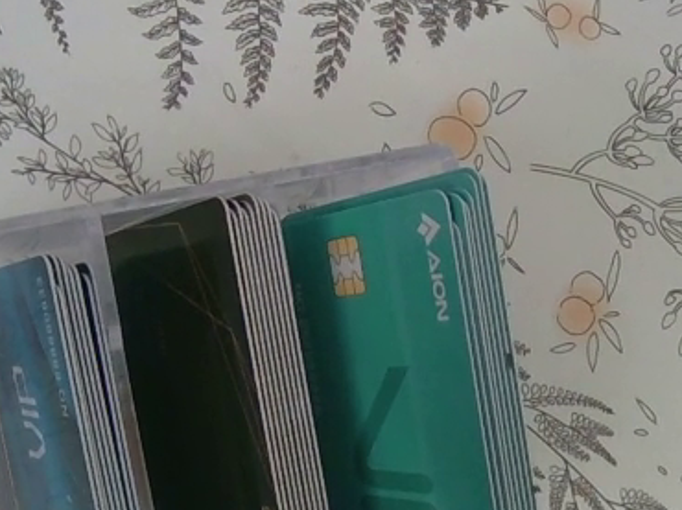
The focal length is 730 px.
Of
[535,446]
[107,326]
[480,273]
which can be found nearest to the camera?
[480,273]

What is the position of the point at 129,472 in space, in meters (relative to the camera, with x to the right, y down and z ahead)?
(-0.040, 0.042, 0.141)

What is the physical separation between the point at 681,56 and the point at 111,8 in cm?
15.0

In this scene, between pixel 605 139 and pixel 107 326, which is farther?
pixel 605 139

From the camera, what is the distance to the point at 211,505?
146 mm

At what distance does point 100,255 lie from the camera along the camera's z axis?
142 mm

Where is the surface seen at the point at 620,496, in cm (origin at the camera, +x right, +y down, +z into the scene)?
(7.7, 6.7, 18.9)

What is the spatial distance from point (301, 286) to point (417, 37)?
0.08 metres

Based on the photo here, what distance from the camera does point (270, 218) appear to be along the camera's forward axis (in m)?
0.13

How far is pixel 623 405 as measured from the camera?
0.19 meters

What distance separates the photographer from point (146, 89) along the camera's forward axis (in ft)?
0.63

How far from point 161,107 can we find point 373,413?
0.332 feet

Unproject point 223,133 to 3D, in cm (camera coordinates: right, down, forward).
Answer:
(-2.9, -3.1, 19.3)

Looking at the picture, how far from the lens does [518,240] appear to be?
0.19 meters

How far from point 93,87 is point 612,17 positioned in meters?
0.14

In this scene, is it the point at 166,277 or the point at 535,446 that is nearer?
the point at 166,277

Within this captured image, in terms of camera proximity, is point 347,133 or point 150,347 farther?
point 347,133

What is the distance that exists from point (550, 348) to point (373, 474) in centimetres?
7.4

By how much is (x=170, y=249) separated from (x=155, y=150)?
0.06 meters

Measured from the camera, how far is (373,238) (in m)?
0.13

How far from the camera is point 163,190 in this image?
19.3 cm

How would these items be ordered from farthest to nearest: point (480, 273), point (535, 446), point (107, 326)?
point (535, 446) > point (107, 326) > point (480, 273)

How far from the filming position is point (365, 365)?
0.449 feet
